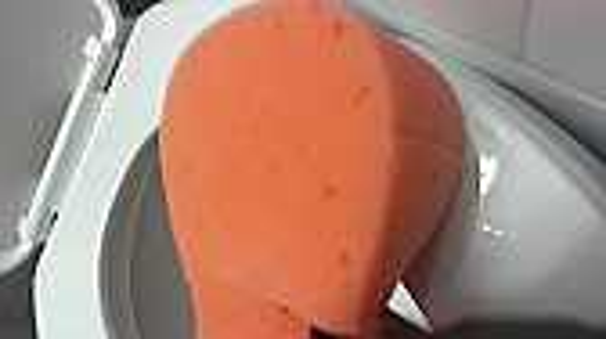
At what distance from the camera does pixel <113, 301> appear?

Around 28.2 centimeters.

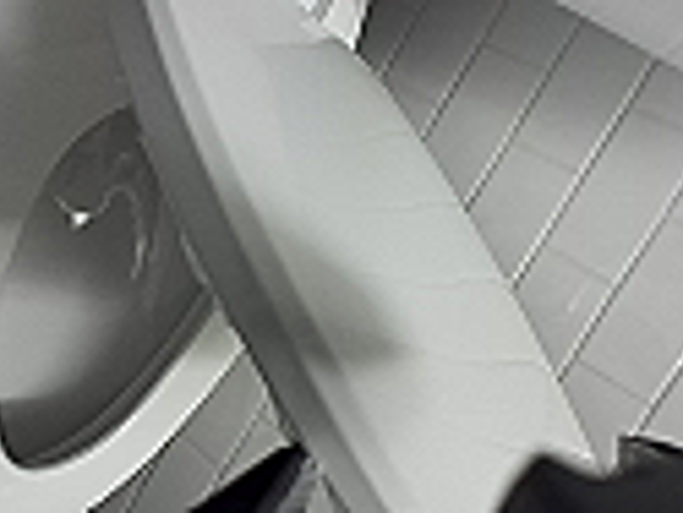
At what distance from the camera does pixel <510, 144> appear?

Around 53.2 centimeters.

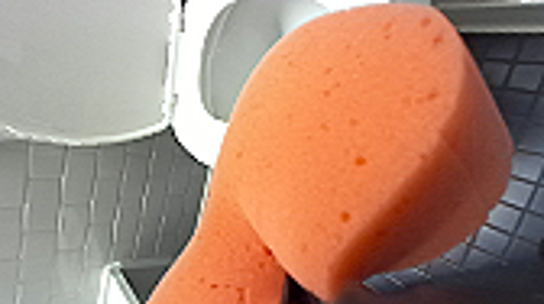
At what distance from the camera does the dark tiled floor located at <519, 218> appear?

Around 51.1 centimeters.

